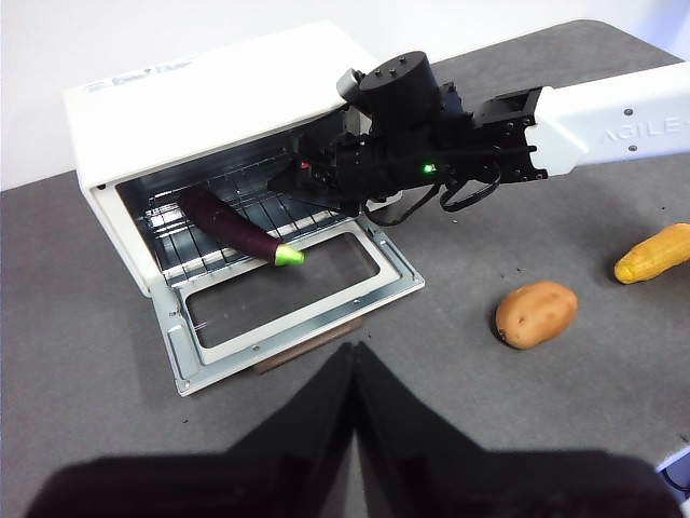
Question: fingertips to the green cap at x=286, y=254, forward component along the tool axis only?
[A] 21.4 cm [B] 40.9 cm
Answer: [B]

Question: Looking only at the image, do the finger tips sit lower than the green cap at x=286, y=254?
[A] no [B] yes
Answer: [B]

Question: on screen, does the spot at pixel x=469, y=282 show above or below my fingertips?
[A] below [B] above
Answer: [B]

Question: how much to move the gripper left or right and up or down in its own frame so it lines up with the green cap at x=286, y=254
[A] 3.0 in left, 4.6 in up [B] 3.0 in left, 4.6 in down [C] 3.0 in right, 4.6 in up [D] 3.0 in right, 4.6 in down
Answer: [B]

